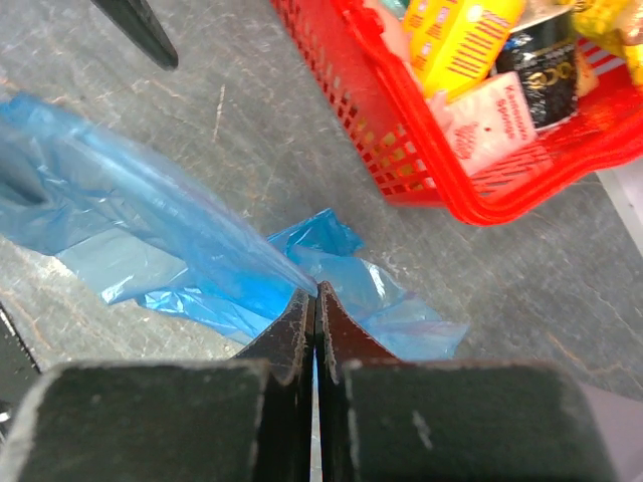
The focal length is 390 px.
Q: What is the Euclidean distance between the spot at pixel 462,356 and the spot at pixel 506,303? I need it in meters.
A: Roughly 0.087 m in a straight line.
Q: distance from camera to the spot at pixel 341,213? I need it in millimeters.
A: 471 mm from the camera.
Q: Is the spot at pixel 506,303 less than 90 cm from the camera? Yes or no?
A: yes
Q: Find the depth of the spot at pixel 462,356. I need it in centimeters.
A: Roughly 48.2 cm.
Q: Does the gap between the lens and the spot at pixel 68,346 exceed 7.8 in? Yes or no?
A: yes
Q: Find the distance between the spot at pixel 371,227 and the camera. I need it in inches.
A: Close to 18.7 in.
